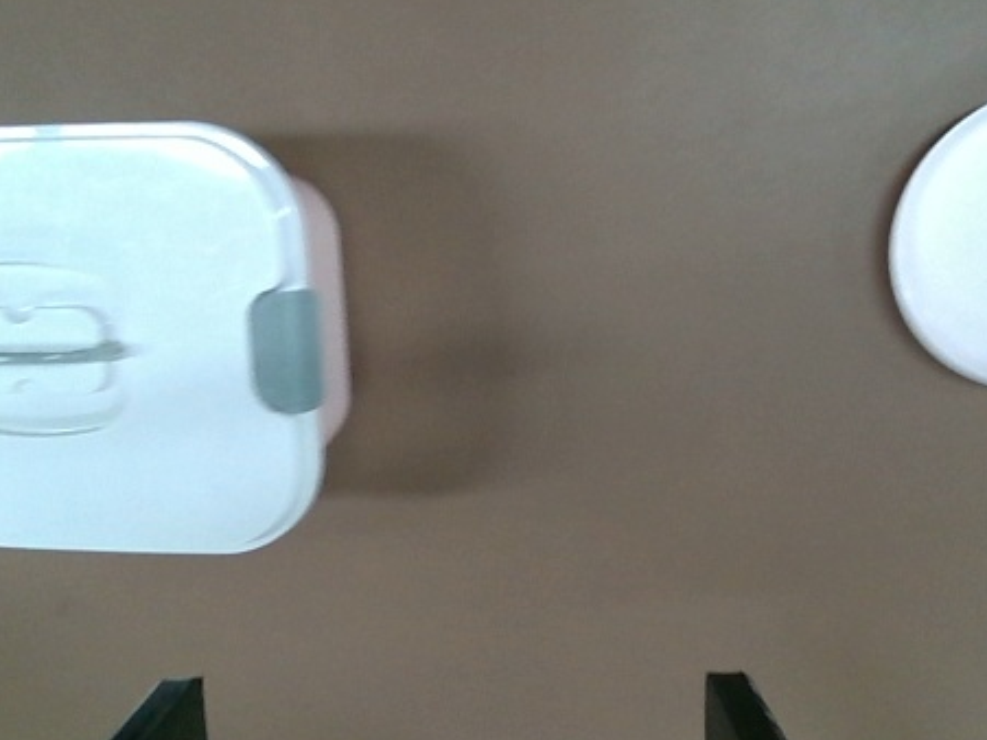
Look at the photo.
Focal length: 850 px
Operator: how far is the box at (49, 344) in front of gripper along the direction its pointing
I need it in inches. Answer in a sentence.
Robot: Ignoring sideways offset, the box at (49, 344) is ahead of the fingertips along the gripper's pointing direction by 12.4 inches.
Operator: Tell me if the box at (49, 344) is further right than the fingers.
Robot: Nope.
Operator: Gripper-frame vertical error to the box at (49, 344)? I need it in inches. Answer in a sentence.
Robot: The up/down move of the end effector in its own frame that lines it up with the box at (49, 344) is 1.8 inches up.
